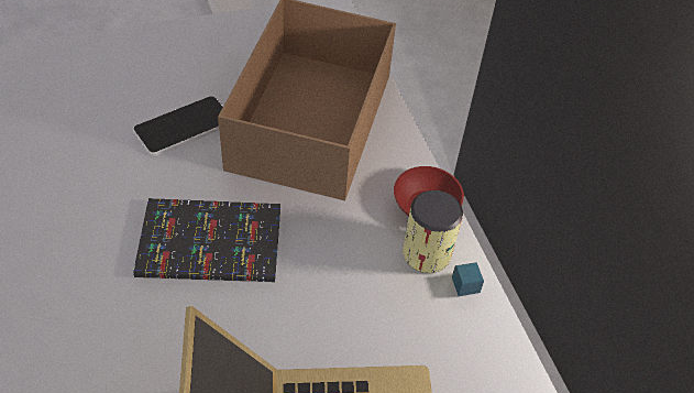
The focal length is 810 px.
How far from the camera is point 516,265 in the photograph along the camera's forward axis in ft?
6.33

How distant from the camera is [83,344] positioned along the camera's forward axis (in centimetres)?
108.3

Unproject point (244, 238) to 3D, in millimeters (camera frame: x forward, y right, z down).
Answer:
(1193, -150, 62)

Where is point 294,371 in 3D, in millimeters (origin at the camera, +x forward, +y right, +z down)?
(1059, -69, 230)

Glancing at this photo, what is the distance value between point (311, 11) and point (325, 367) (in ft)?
2.04

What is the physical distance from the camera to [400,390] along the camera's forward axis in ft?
3.44

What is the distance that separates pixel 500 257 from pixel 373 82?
2.898 ft

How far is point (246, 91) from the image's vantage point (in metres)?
1.30

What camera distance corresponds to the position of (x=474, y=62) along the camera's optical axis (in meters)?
2.50

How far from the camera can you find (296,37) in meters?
1.44

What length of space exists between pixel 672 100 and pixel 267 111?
657 mm

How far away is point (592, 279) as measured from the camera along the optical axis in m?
1.60

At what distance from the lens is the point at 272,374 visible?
41.08 inches

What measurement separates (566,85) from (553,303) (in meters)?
0.51
